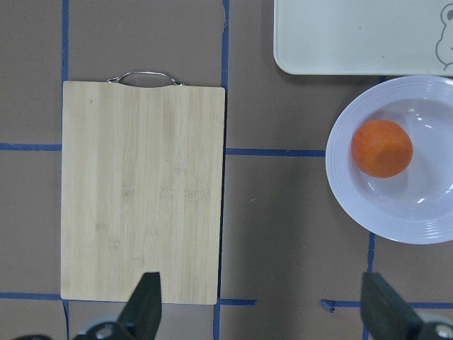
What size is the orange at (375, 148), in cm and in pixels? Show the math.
Real size ≈ 8.2 cm
Edges: (351, 148), (412, 148)
Size in pixels = 412 - 351 = 61 px
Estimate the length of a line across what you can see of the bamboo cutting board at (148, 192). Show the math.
Real size ≈ 24.2 cm
Edges: (62, 190), (220, 195)
Size in pixels = √((220 - 62)² + (195 - 190)²) = 158 px
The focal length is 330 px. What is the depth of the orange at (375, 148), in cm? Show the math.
Depth = focal length × real size / size in pixels = 330 × 8.2 / 61 = 44.4 cm
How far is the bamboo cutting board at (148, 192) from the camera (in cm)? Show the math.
Depth = focal length × real size / size in pixels = 330 × 24.2 / 158 = 50.5 cm
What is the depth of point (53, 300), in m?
0.52
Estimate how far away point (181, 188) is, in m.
0.50
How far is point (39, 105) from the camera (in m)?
0.50
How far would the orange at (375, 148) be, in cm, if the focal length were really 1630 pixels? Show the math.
Depth = focal length × real size / size in pixels = 1630 × 8.2 / 61 = 219.1 cm
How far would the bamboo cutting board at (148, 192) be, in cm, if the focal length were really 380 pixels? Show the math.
Depth = focal length × real size / size in pixels = 380 × 24.2 / 158 = 58.2 cm
